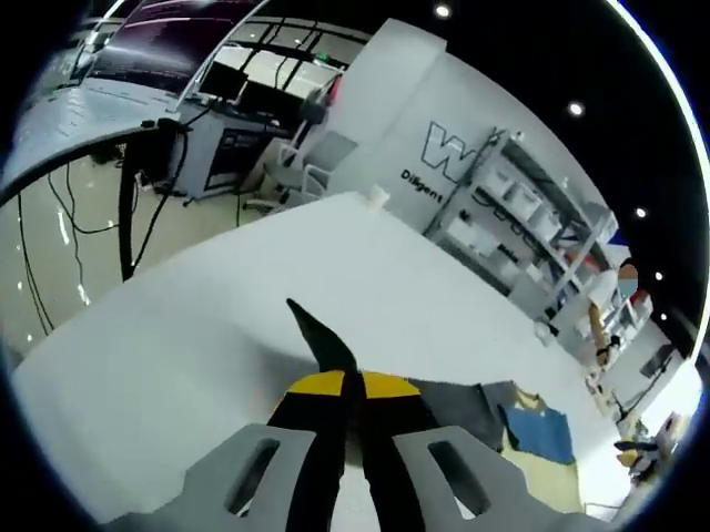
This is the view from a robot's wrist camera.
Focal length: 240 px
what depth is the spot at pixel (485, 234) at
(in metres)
Roughly 2.14 m
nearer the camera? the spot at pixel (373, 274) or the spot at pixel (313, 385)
The spot at pixel (313, 385)
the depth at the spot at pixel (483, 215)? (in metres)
Roughly 2.38 m
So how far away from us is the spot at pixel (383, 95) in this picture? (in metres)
Roughly 1.97 m
